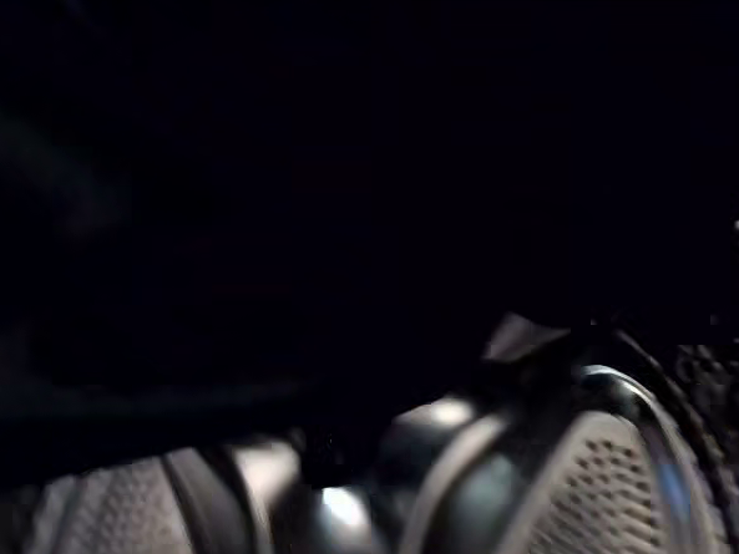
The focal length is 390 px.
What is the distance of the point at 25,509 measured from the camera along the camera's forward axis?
0.040 m

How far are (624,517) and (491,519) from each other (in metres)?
0.021

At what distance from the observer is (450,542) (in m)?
0.049

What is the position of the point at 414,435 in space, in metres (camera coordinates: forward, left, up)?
(0.055, -0.007, -0.023)

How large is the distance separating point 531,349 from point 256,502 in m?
0.045

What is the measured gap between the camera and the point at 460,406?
5.7 centimetres

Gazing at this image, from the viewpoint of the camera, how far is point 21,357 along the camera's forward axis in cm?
3.9

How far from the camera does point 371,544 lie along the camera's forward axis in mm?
49

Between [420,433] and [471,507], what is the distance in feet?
0.038

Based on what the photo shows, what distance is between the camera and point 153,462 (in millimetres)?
45

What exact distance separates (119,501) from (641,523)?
0.227ft

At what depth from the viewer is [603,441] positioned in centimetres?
5.3

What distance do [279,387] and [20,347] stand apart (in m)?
0.028

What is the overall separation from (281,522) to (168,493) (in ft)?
0.046

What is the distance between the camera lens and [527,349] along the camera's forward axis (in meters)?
0.060

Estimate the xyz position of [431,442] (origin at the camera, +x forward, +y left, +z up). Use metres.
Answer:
(0.055, -0.009, -0.024)

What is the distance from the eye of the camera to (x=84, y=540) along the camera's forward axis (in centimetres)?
4.2

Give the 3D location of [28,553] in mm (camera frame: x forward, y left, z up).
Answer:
(40, 37, -30)
